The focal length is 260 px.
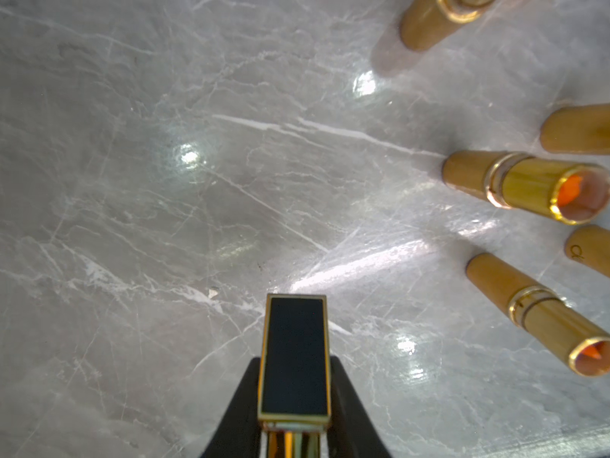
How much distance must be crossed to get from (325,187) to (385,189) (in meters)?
0.031

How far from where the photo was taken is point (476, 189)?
0.105m

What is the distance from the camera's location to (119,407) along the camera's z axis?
0.177 metres

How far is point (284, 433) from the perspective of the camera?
70 mm

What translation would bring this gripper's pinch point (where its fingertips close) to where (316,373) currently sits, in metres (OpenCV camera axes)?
(0.007, -0.009, -0.019)

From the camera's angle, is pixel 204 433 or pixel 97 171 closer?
pixel 97 171

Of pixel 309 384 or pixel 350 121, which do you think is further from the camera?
pixel 350 121

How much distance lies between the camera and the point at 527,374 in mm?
167

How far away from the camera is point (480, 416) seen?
177mm

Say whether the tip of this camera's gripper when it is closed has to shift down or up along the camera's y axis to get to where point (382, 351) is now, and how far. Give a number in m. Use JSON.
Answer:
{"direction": "down", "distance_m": 0.022}

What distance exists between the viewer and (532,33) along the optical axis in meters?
0.112

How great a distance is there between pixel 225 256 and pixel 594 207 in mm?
145

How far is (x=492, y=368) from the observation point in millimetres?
166

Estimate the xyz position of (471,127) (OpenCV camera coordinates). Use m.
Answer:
(0.078, -0.045, 0.123)

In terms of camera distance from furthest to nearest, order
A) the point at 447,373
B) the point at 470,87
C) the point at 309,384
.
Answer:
1. the point at 447,373
2. the point at 470,87
3. the point at 309,384

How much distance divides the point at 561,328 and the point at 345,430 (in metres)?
0.090

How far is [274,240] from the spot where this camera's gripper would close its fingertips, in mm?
63

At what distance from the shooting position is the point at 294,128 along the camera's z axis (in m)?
0.123

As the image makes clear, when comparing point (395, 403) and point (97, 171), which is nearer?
point (97, 171)

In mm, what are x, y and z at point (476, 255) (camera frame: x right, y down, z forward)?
(93, 13, 143)

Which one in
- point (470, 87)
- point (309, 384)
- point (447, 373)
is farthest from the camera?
point (447, 373)

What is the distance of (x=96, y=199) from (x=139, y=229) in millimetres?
26

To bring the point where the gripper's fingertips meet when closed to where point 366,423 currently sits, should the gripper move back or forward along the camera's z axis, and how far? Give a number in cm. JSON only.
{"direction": "back", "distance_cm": 3.0}

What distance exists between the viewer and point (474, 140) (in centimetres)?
12.5

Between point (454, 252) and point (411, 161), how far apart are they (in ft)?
0.176

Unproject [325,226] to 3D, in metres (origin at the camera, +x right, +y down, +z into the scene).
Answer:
(0.011, -0.001, 0.138)

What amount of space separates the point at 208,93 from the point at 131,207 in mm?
70
